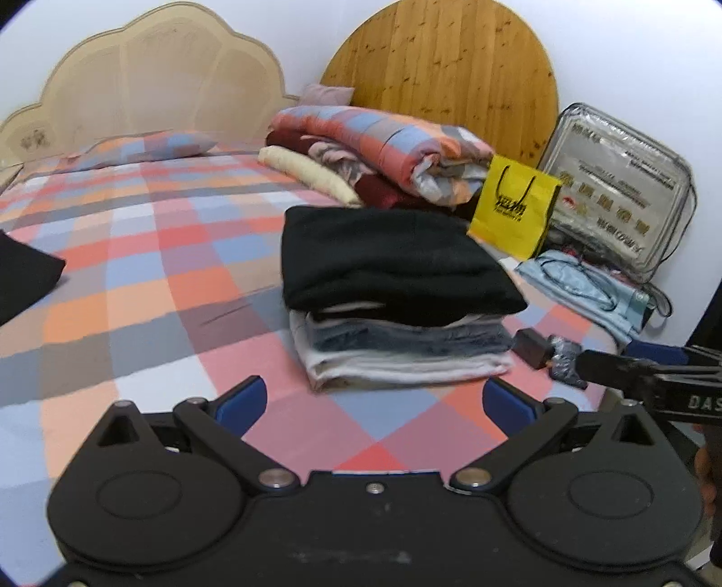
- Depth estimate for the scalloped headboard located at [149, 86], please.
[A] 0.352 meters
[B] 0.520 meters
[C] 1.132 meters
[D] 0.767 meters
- C
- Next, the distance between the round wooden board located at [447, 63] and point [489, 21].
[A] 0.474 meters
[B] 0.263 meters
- B
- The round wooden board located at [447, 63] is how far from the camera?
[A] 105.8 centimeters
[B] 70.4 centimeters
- A
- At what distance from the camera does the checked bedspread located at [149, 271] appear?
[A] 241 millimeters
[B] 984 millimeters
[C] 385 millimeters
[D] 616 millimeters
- C
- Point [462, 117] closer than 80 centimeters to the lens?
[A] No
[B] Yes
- A
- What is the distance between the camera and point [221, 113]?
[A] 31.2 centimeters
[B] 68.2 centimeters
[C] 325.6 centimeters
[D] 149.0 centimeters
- D
